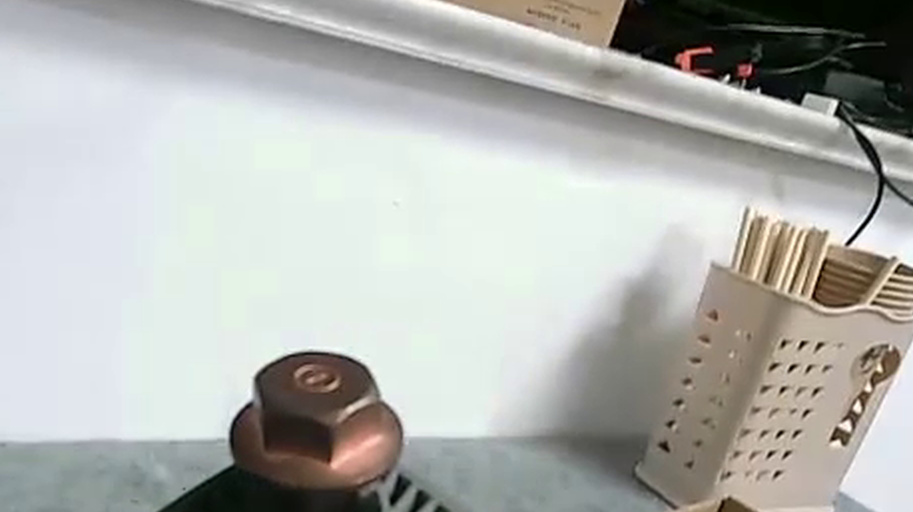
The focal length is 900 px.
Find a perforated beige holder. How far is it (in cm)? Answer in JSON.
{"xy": [780, 379], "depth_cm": 55.4}
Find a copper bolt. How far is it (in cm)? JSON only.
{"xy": [315, 431], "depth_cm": 10.2}
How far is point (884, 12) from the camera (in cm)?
85.2
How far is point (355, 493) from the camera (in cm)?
11.1
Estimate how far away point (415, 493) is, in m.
0.11
